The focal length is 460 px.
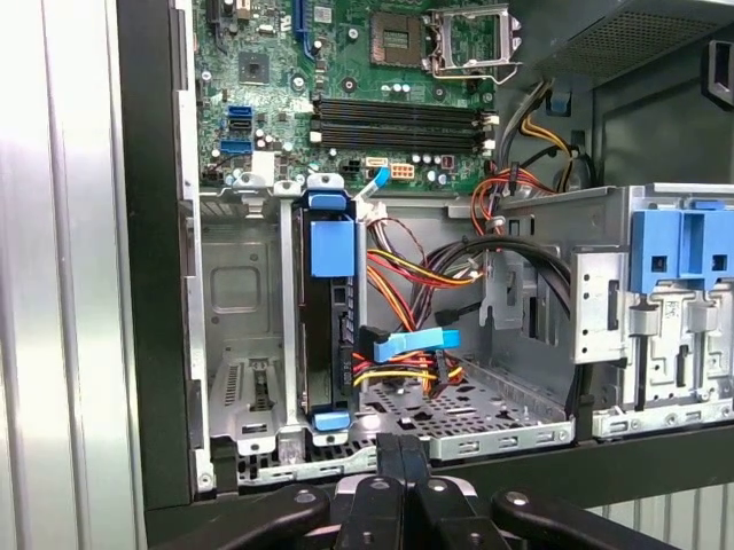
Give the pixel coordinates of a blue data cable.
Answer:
(406, 342)

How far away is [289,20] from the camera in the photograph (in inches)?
13.15

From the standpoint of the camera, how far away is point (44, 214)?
0.322 metres

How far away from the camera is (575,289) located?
9.62 inches

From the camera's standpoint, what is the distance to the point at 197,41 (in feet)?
1.049

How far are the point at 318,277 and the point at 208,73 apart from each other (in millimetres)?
203

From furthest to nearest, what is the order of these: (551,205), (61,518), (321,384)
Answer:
1. (61,518)
2. (551,205)
3. (321,384)

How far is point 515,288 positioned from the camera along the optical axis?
0.350 metres

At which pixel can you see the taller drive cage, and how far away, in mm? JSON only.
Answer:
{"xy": [653, 332], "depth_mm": 251}

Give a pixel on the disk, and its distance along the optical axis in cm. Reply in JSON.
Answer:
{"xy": [327, 332], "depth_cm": 22.0}

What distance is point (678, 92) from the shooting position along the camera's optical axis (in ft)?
1.081

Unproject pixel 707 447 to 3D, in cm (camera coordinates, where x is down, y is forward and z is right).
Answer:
(9.6, 26.0, 19.7)

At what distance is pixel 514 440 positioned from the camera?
23.4cm

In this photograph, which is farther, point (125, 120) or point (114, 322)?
point (114, 322)

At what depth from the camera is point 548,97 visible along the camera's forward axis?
1.311 feet

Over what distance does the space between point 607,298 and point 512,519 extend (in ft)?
0.599

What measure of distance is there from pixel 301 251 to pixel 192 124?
2.82 inches

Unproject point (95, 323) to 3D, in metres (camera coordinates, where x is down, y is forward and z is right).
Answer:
(0.032, 0.336, -0.202)

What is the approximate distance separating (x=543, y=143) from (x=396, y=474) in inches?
14.15
